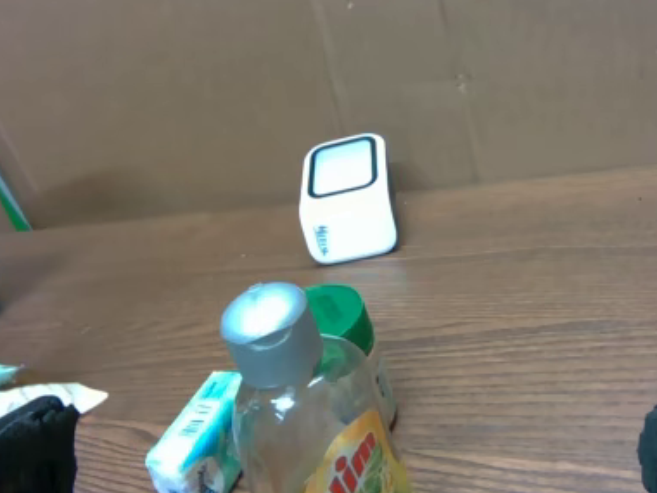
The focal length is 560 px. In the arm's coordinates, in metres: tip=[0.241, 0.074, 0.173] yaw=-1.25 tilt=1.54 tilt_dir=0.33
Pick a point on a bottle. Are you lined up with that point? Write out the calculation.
Bottle: at (331, 486)
Going straight down, the gripper lands: below the image
Offset right in the image ≈ -0.040 m
Offset up in the image ≈ 0.067 m
Image right, in the arm's axes = (cos(yaw), sin(yaw)) = (cos(-1.25), sin(-1.25)) = (0.315, -0.949)
Image up, in the arm's axes = (-sin(yaw), cos(yaw)) = (0.949, 0.315)
Move = offset right * image right + offset up * image up = -0.040 * (0.315, -0.949) + 0.067 * (0.949, 0.315) = (0.051, 0.059) m
Target = tip + move = (0.241, 0.074) + (0.051, 0.059) = (0.292, 0.133) m
Length of the move = sqrt(0.051^2 + 0.059^2) = 0.078 m
Lined up (within 0.02 m)? 0.078 >= 0.02, so no
